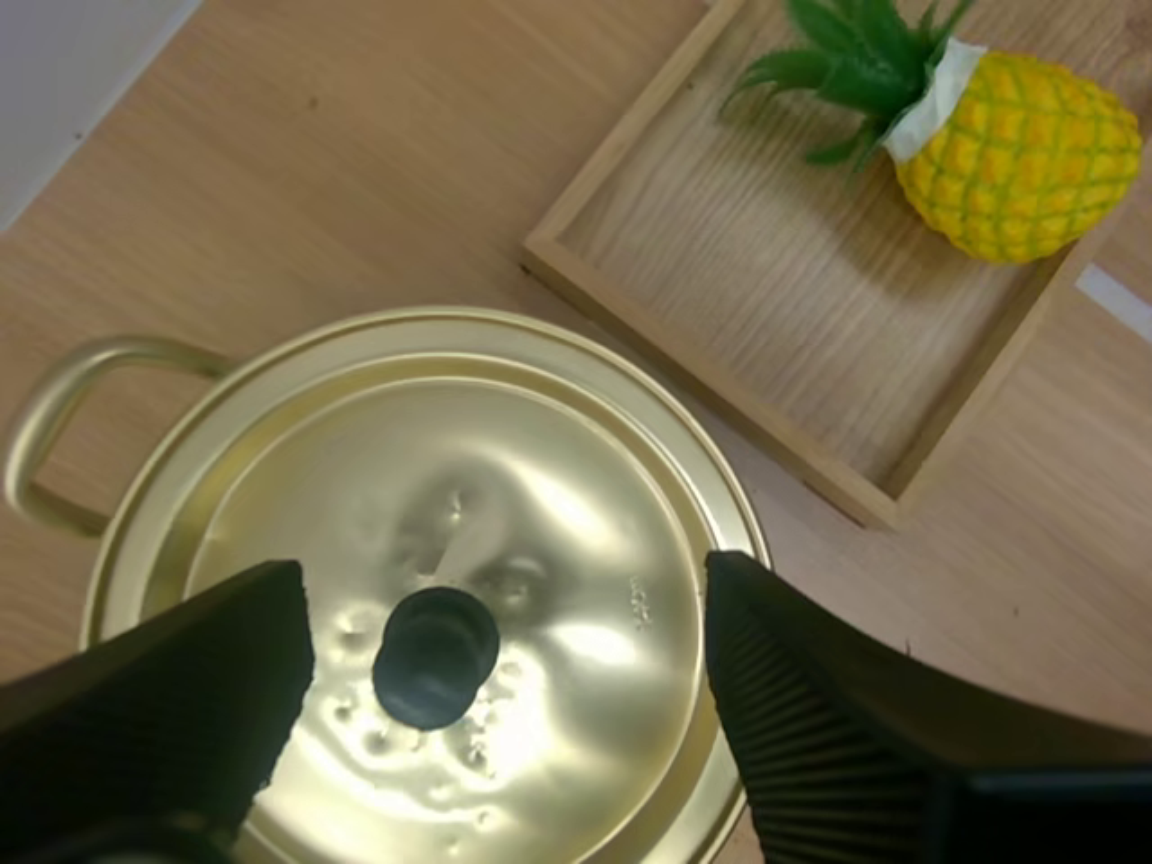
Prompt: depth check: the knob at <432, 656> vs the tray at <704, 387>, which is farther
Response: The tray

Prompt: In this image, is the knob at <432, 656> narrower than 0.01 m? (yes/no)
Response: No

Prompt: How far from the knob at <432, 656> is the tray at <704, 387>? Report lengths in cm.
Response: 13.1 cm

